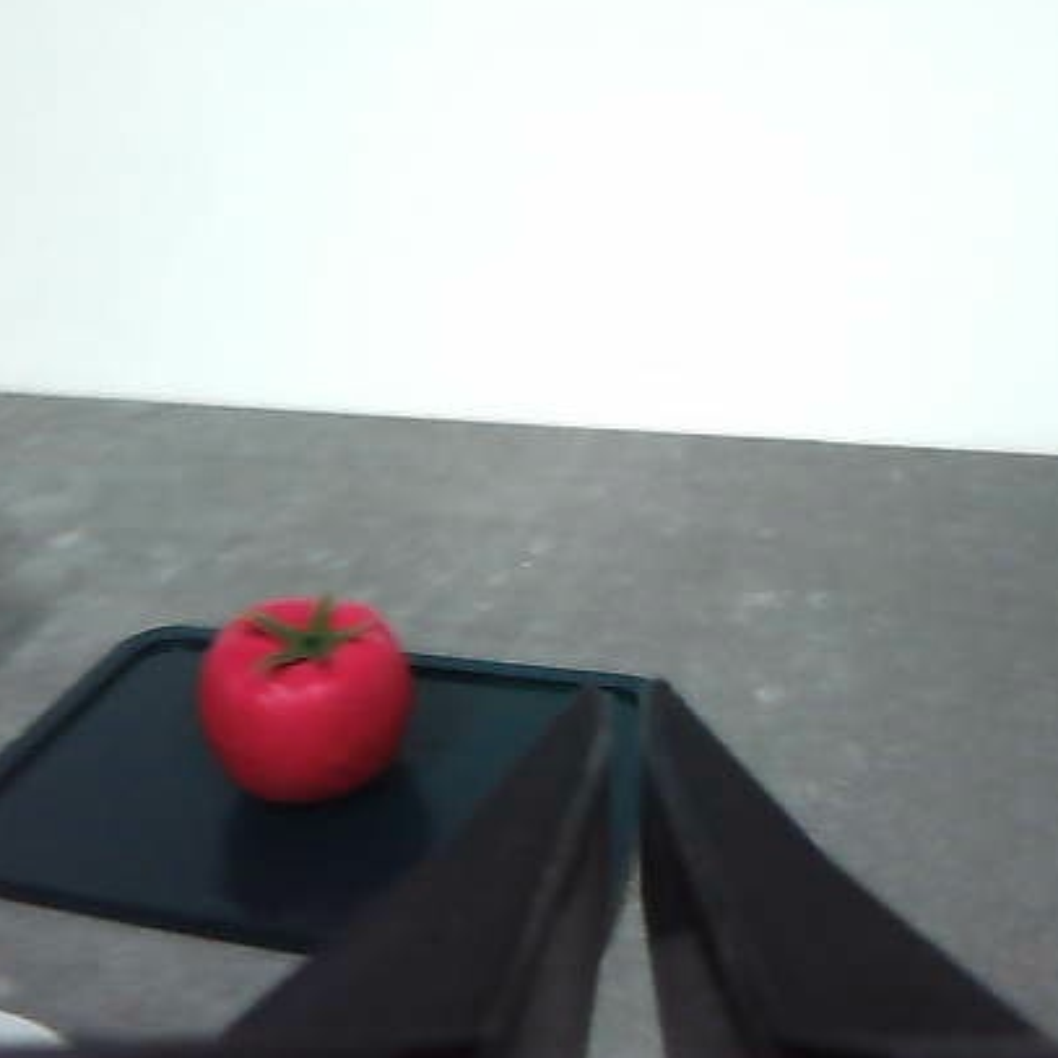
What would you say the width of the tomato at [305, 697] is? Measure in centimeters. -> My estimate is 8 cm.
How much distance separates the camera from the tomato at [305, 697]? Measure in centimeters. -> Estimated at 43 cm.
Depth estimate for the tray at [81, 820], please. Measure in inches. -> I'd say 18 in.
